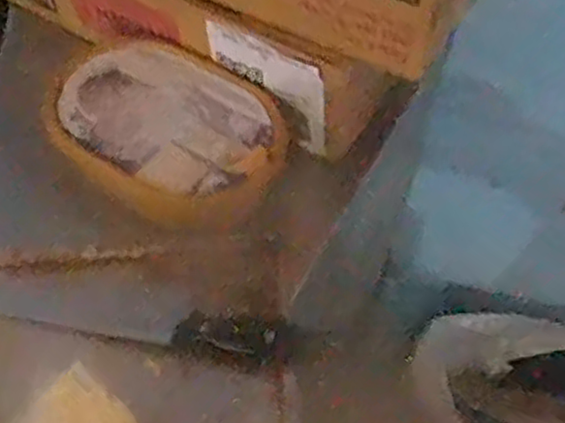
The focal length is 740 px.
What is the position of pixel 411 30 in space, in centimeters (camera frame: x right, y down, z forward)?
(7.9, -11.2, 47.2)

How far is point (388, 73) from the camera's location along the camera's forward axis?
507 millimetres

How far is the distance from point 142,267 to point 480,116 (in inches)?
9.72

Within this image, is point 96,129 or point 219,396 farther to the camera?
point 96,129

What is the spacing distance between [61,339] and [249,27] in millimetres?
261

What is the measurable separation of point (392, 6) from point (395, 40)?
0.081 feet

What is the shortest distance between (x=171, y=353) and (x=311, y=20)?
0.24 m

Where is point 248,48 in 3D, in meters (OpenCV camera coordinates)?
(-0.026, -0.120, 0.551)

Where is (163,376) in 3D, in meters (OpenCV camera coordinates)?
(-0.081, 0.111, 0.491)

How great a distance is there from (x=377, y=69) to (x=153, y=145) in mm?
166

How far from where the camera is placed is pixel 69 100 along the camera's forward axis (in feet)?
1.79

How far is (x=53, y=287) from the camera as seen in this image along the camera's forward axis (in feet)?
1.71

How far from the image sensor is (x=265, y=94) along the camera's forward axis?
56.1cm

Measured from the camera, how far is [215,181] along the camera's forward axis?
0.52m

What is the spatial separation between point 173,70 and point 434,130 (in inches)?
8.72

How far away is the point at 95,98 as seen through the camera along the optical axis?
55.0 cm

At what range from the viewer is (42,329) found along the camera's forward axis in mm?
507

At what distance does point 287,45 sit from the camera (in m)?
0.53

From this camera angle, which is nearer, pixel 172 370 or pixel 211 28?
pixel 172 370

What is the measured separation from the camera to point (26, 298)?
51.6 centimetres
